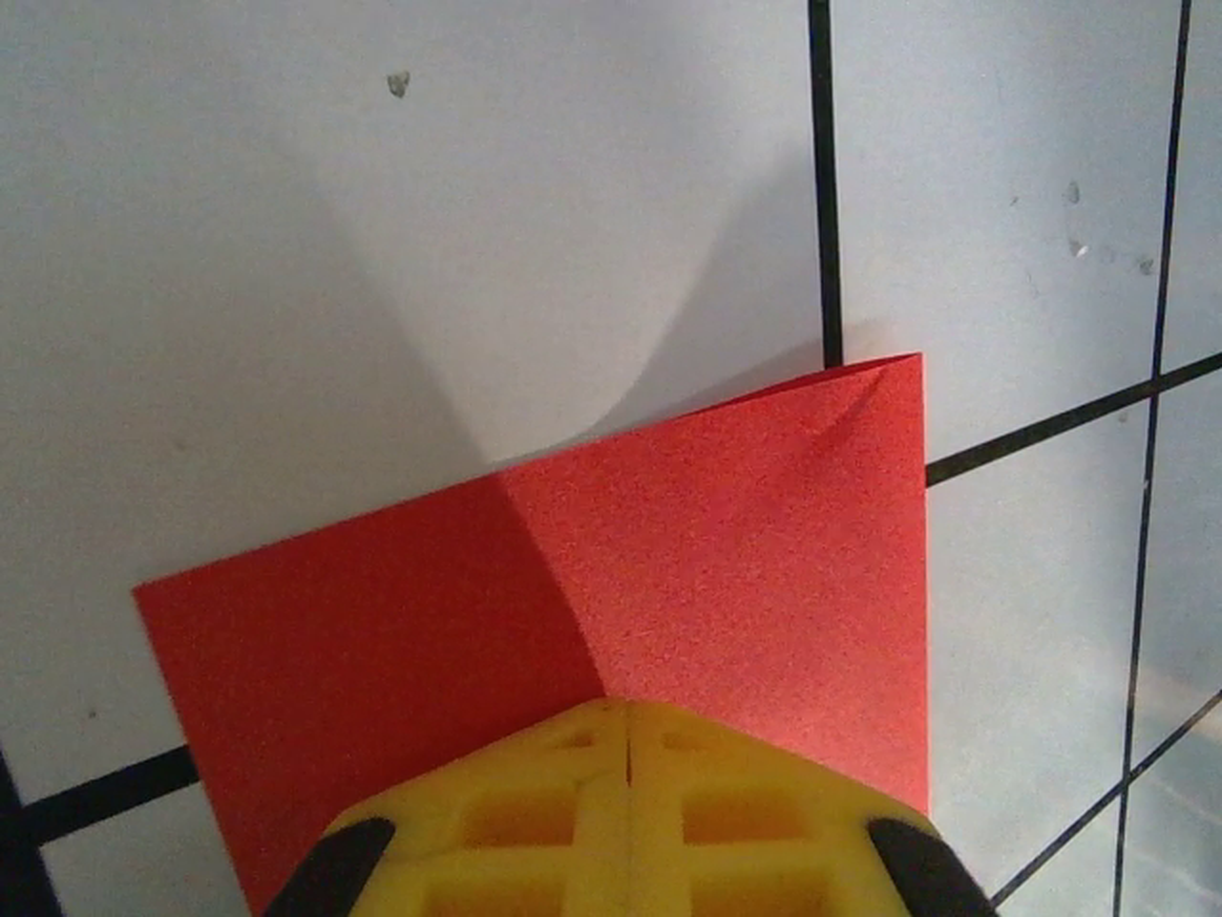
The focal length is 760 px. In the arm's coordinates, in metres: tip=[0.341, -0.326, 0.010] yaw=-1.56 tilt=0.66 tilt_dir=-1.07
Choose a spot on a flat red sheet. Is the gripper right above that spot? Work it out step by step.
Flat red sheet: at (726, 554)
Spot straight below the gripper: (615, 735)
Offset right in the picture ≈ 0.014 m
Offset up in the picture ≈ 0.022 m
Picture right, in the arm's axes = (cos(yaw), sin(yaw)) = (cos(-1.56), sin(-1.56)) = (0.011, -1.000)
Picture up, in the arm's axes = (-sin(yaw), cos(yaw)) = (1.000, 0.011)
Move = offset right · picture right + offset up · picture up = 0.014 · (0.011, -1.000) + 0.022 · (1.000, 0.011) = (0.022, -0.014) m
New position = tip + move = (0.341, -0.326) + (0.022, -0.014) = (0.363, -0.340) m
Length of the move = √(0.022² + (-0.014)²) = 0.026 m
Lined up (within 0.02 m)? 0.026 ≥ 0.02, so no
